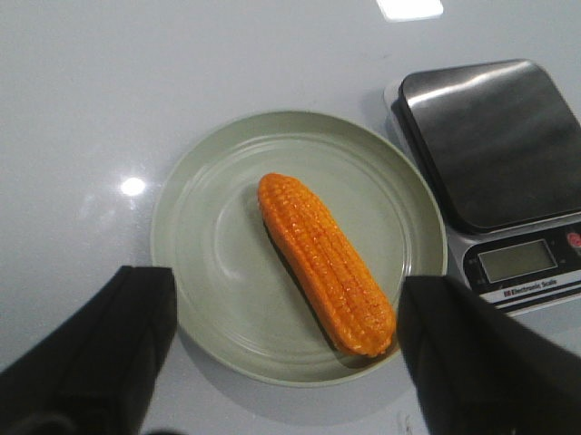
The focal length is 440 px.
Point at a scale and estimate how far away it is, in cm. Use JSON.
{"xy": [491, 129], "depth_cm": 34.4}
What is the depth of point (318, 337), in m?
0.29
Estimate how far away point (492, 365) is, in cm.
7.9
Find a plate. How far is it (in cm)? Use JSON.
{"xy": [242, 308], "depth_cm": 28.9}
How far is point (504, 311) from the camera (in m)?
0.30
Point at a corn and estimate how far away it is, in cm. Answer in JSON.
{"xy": [356, 314], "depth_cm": 25.9}
